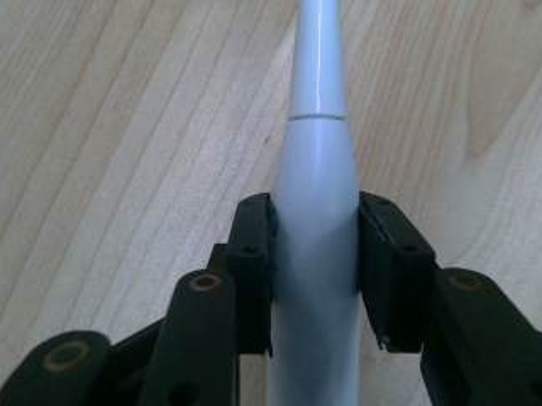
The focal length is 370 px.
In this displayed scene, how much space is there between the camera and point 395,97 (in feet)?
0.406

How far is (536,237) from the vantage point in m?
0.123

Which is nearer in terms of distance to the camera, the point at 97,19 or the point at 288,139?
the point at 288,139

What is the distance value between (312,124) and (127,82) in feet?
0.226

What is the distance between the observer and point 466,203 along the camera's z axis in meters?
0.123

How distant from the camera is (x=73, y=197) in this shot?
0.400ft

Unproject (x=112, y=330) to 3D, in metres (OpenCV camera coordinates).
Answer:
(-0.052, 0.042, 0.120)

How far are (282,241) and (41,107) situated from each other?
0.310 feet

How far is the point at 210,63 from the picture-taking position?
0.124 meters

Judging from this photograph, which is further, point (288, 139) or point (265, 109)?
point (265, 109)

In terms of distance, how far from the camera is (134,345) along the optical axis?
0.217 feet

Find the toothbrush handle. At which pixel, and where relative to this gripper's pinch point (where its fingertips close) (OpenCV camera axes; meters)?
(317, 170), offset (0.001, -0.016, -0.021)

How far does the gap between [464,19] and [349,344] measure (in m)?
0.114

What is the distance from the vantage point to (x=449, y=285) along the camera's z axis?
0.069 metres

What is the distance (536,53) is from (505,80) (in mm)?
15

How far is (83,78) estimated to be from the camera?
0.123 meters

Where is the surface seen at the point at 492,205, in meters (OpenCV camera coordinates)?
(0.075, 0.001, 0.123)
